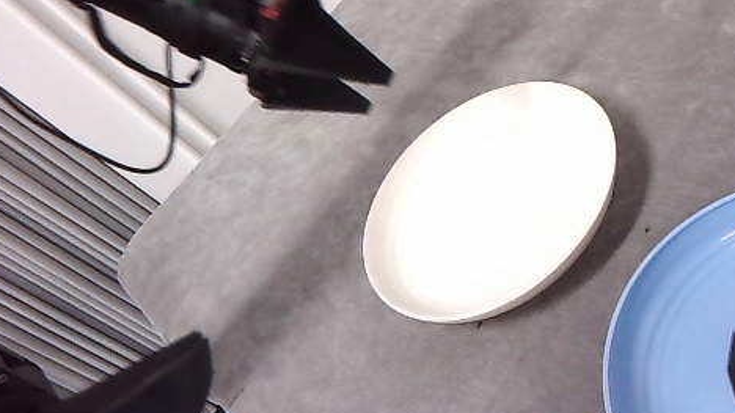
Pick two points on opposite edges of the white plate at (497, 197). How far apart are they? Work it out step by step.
Physical size ≈ 19.5 cm
Opposite edges: (384, 301), (599, 105)
Apparent size = √((599 − 384)² + (301 − 105)²) = 291 px
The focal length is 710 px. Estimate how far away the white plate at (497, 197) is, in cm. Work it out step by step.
Depth = focal length × physical size / apparent size = 710 × 19.5 / 291 = 47.6 cm
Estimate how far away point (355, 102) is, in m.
0.49
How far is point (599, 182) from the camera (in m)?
0.45
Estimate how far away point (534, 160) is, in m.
0.51
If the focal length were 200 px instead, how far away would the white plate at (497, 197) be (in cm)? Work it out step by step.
Depth = focal length × physical size / apparent size = 200 × 19.5 / 291 = 13.4 cm
